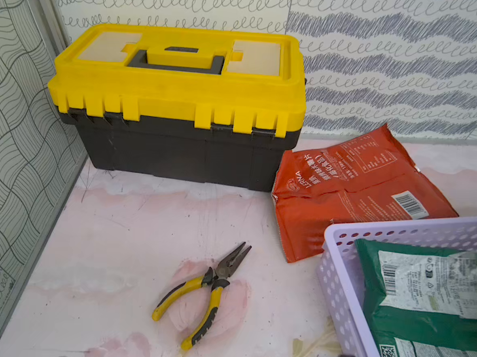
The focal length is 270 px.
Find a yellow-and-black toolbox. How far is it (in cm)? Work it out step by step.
Location: (182, 104)
Edges: (52, 97), (304, 115)
Apparent size = √((304 - 52)² + (115 - 97)²) = 253 px
Real size ≈ 34.1 cm
Distance = focal length × real size / apparent size = 270 × 34.1 / 253 = 36.4 cm
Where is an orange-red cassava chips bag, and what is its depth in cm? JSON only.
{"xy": [357, 181], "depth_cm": 45.7}
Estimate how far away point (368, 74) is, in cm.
49.0
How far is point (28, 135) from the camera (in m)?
0.437
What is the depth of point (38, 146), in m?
0.464
